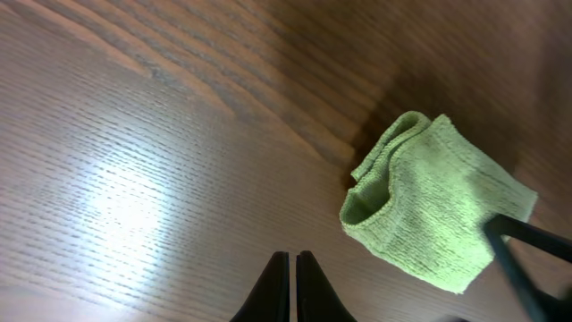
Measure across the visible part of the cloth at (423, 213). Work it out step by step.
Real size ≈ 10.4 cm
Edges: (385, 259), (479, 149)
Size in pixels = √((479 − 385)² + (259 − 149)²) = 145 px
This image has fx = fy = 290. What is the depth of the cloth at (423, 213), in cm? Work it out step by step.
Distance from the camera = focal length × real size ÷ size in pixels = 290 × 10.4 ÷ 145 = 20.8 cm
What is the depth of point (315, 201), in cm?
24.1
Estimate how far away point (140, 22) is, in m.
0.179
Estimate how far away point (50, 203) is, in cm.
19.8
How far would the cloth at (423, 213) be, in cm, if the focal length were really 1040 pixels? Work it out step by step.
Distance from the camera = focal length × real size ÷ size in pixels = 1040 × 10.4 ÷ 145 = 74.6 cm
